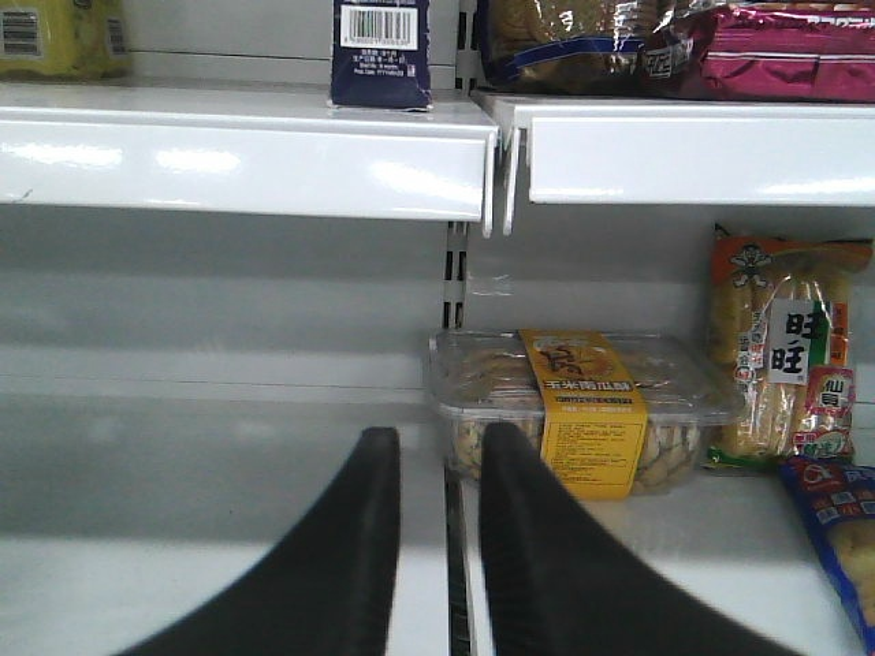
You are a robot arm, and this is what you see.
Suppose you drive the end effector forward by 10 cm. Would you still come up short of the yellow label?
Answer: Yep
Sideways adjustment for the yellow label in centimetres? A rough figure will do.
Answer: It comes to 11 cm right.
